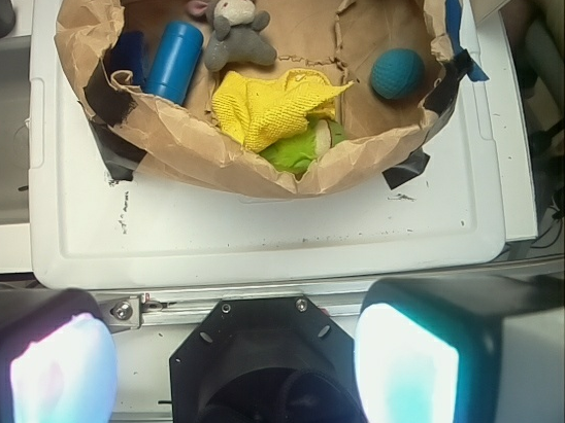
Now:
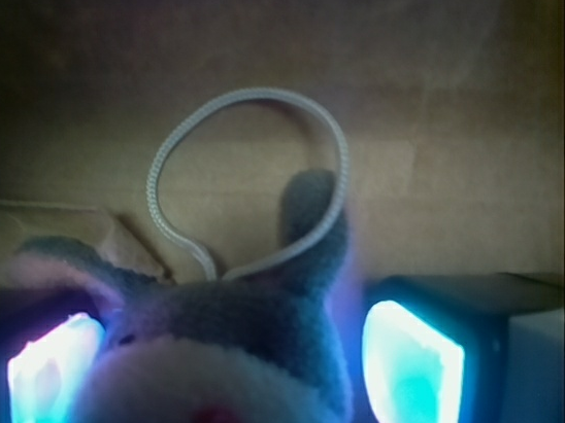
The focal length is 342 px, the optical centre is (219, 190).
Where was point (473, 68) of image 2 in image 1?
out of view
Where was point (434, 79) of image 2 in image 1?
out of view
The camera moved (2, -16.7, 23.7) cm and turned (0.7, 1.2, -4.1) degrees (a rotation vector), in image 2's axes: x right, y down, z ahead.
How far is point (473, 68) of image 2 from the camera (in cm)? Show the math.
In image 1: out of view, so can't triangulate
Depth by eye ≈ 5.8 cm
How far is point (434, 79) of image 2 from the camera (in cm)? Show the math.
In image 1: out of view, so can't triangulate
Depth by eye ≈ 6.0 cm
